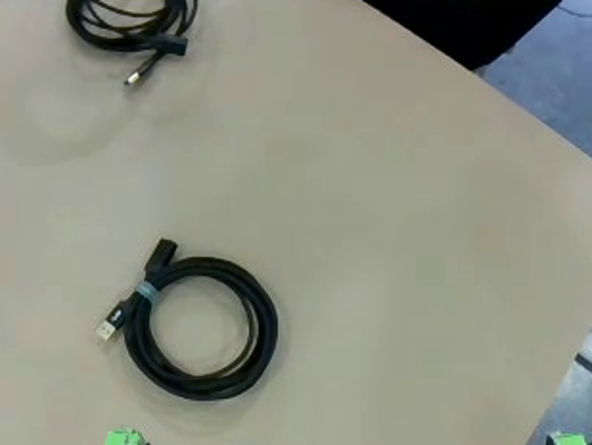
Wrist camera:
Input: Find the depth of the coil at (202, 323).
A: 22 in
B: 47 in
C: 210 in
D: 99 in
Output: A
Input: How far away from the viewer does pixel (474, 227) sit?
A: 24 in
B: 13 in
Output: A
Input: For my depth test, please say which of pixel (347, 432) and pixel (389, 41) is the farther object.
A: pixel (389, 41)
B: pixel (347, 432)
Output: A
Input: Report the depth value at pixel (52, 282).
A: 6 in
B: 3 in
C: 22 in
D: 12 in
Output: C
